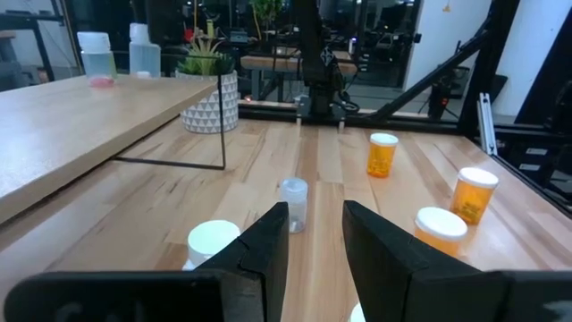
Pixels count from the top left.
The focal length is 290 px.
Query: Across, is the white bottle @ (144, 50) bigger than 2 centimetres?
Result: yes
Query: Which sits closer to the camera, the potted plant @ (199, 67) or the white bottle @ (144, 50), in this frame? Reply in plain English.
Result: It looks like the white bottle is nearer.
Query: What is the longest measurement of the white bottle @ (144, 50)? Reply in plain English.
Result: Best guess, 6.0 centimetres.
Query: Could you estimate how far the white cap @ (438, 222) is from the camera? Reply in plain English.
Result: Depth: 27.2 centimetres.
